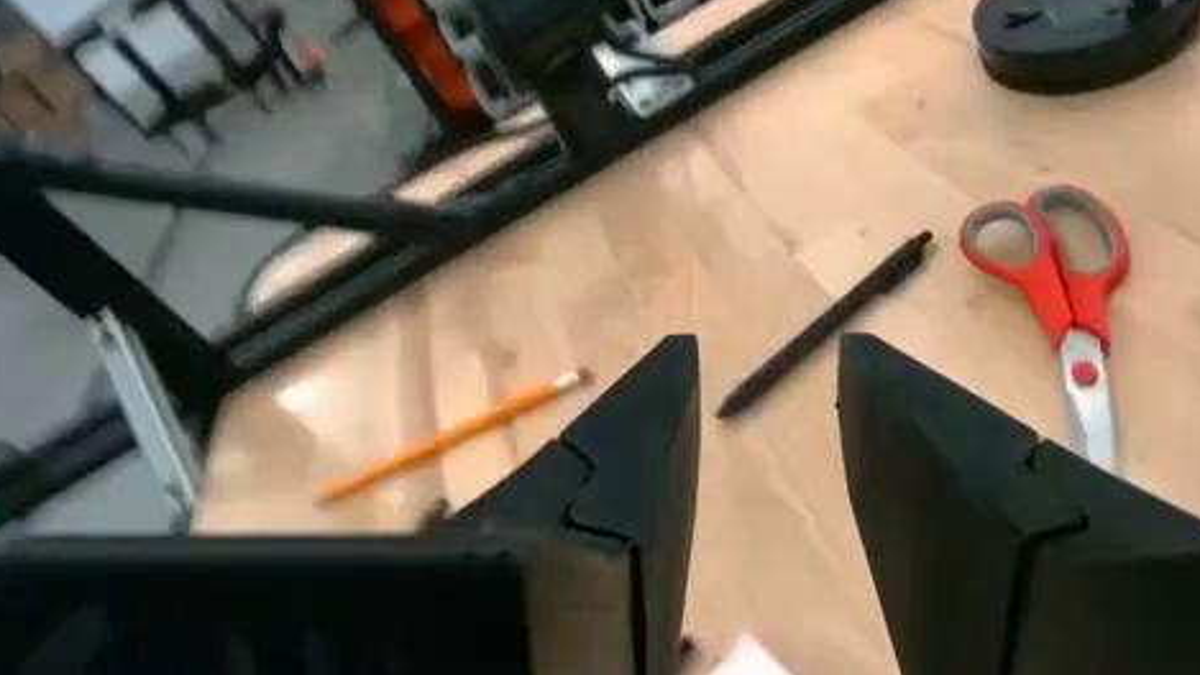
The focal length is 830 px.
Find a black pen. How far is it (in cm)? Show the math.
Pixel: (899, 264)
Opposite edges: (720, 418), (930, 238)
Size in pixels = √((930 - 720)² + (418 - 238)²) = 277 px
True size ≈ 14.3 cm
Depth = focal length × true size / size in pixels = 830 × 14.3 / 277 = 42.8 cm
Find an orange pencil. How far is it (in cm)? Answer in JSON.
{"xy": [574, 377], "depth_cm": 47.5}
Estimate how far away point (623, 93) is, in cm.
66.0
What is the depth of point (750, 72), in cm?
64.9
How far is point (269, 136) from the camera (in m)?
4.019
